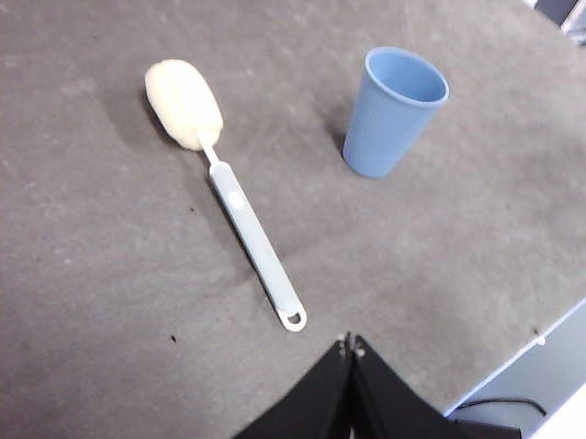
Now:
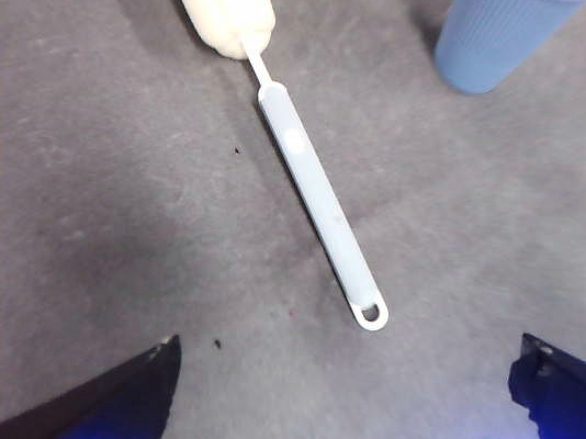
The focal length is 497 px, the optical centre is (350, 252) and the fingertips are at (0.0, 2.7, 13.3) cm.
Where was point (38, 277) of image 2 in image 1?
[36, 289]
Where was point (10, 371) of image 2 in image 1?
[10, 353]
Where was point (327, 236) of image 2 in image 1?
[259, 263]
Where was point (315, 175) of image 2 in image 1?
[251, 222]
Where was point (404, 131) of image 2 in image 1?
[320, 200]
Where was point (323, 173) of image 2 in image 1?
[257, 221]
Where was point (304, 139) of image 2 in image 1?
[243, 199]
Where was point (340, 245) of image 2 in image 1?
[269, 269]
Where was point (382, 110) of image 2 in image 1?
[303, 186]
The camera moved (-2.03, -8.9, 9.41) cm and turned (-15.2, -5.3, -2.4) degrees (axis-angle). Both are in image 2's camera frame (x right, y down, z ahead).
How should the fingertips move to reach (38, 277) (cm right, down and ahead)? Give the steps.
In image 1: (36, 289)
Lens distortion: small
With the camera's turn undone = (36, 289) rotated by (15.2, 5.3, 2.4) degrees = (94, 145)
Parallax in y = 145 − 277 = -132 px
Pixels from centre = 145 − 252 = -107 px
Depth = (focal length × move down − pixels from centre × move ahead) / parallax = (497 × (-8.9) − (-107) × 9.41) / (-132) = (-4423.3 − (-1006.87)) / (-132) = -3416.43 / (-132) = 25.9 cm
Right of the camera ≈ -16.1 cm
Down from the camera ≈ 1.3 cm
Offset = (right, down, depth) − fingertips = (-16.1, 1.3, 25.9) − (0.0, 2.7, 13.3) = (-16.1, -1.4, 12.6) cm
Would closing now pinch that exact spot? no
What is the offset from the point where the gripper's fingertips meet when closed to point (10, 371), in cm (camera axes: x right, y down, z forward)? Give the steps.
In image 1: (10, 353)
Lens distortion: small
With the camera's turn undone = (10, 353) rotated by (15.2, 5.3, 2.4) degrees = (77, 205)
Parallax in y = 205 − 371 = -166 px
Pixels from centre = 205 − 252 = -47 px
Depth = (focal length × move down − pixels from centre × move ahead) / parallax = (497 × (-8.9) − (-47) × 9.41) / (-166) = (-4423.3 − (-442.27)) / (-166) = -3981.03 / (-166) = 24.0 cm
Right of the camera = (x − centre x) × depth / focal length = (10 − 350) × 24.0 / 497 = -16.4 cm
Down from the camera = (y − centre y) × depth / focal length = (371 − 252) × 24.0 / 497 = 5.7 cm
Offset = (right, down, depth) − fingertips = (-16.4, 5.7, 24.0) − (0.0, 2.7, 13.3) = (-16.4, 3.0, 10.7) cm
Would closing now pinch that exact spot? no
